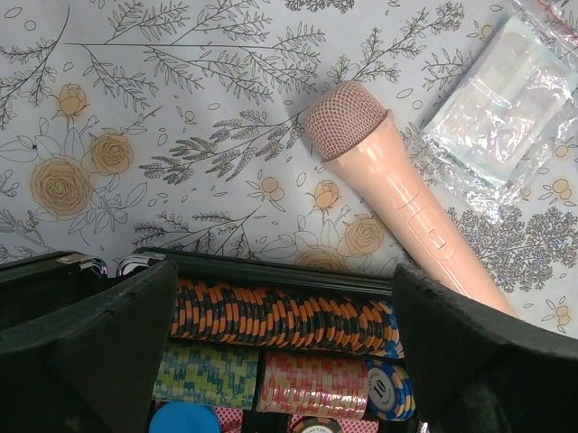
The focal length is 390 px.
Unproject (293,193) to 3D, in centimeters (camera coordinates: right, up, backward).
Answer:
(0.3, 1.5, -26.1)

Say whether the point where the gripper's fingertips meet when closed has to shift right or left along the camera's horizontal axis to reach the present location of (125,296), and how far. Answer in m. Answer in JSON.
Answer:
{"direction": "left", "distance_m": 0.041}

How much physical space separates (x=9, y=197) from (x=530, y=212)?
1.164 ft

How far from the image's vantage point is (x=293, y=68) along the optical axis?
245 millimetres

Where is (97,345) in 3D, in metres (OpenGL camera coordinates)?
(-0.043, -0.029, -0.087)

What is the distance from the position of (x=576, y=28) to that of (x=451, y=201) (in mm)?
134

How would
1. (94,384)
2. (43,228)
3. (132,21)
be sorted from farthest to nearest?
1. (43,228)
2. (132,21)
3. (94,384)

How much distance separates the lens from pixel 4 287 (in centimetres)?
17.3

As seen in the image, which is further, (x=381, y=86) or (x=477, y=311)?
(x=381, y=86)

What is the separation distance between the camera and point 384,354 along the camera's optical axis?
254 millimetres

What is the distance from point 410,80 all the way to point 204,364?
0.222 metres

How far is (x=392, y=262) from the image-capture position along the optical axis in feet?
0.902

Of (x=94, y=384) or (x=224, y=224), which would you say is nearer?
(x=94, y=384)

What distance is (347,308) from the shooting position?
0.799 ft

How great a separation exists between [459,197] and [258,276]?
147mm

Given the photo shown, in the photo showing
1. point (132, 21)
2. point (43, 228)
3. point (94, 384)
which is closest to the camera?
point (94, 384)

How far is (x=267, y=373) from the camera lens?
0.790ft

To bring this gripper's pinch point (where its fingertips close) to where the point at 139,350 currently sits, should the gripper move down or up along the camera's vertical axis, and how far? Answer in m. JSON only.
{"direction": "down", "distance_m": 0.018}

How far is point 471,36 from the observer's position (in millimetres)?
247

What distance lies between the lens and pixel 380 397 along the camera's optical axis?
0.866 ft

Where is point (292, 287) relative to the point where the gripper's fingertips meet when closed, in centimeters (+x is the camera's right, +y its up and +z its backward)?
(0.5, -2.4, -9.2)

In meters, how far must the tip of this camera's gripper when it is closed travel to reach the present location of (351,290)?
0.102

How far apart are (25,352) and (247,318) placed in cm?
17.5

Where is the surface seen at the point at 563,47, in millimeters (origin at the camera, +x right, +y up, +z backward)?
(177, 109, -250)

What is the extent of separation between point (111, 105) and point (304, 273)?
16.2 centimetres

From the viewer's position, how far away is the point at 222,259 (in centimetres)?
24.9

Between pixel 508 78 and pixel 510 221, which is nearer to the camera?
pixel 508 78
